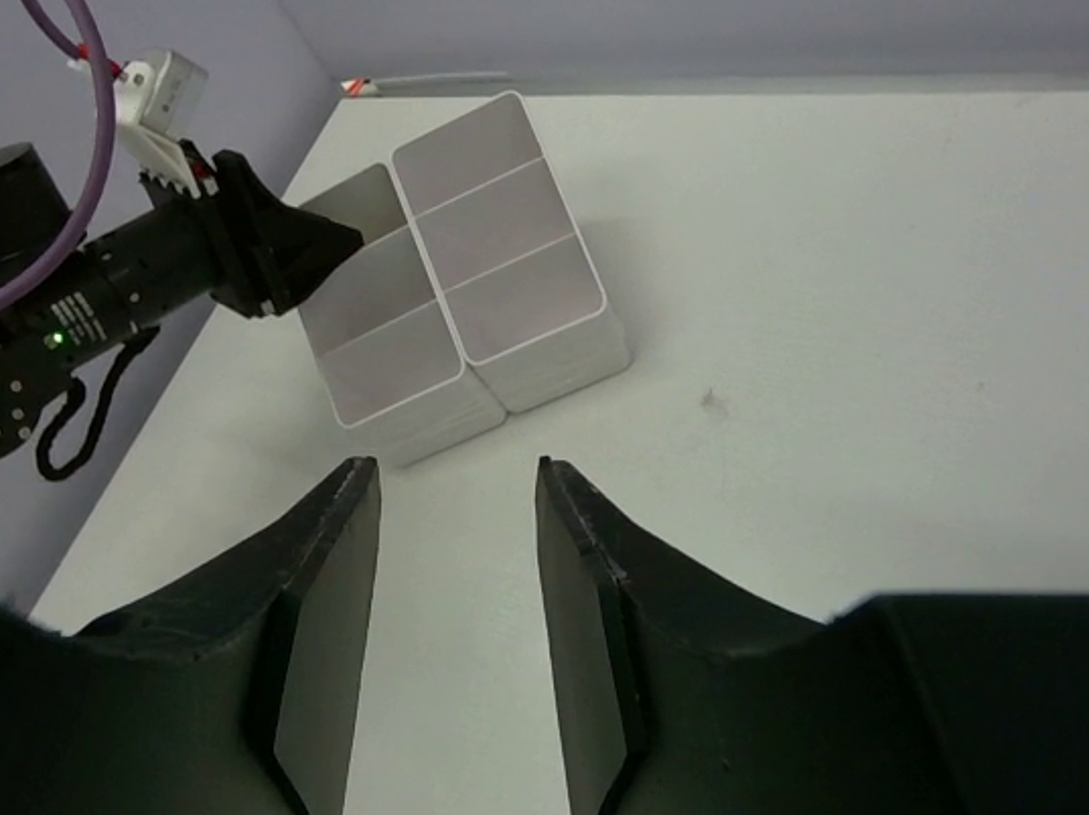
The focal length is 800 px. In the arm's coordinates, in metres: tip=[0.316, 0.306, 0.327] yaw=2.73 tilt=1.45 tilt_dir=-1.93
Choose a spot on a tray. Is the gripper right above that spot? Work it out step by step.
Tray: pixel (396, 365)
Where the gripper would land: (738, 738)
Error right in the image ≈ -0.176 m
Error up in the image ≈ 0.238 m
Image right, in the arm's axes = (cos(yaw), sin(yaw)) = (cos(2.73), sin(2.73)) = (-0.916, 0.400)
Image up, in the arm's axes = (-sin(yaw), cos(yaw)) = (-0.400, -0.916)
Move = error right × image right + error up × image up = -0.176 × (-0.916, 0.400) + 0.238 × (-0.400, -0.916) = (0.066, -0.288) m
Target = tip + move = (0.316, 0.306) + (0.066, -0.288) = (0.382, 0.018) m
Distance to move = √(0.066² + (-0.288)²) = 0.295 m
Lined up (within 0.02 m)? 0.295 ≥ 0.02, so no
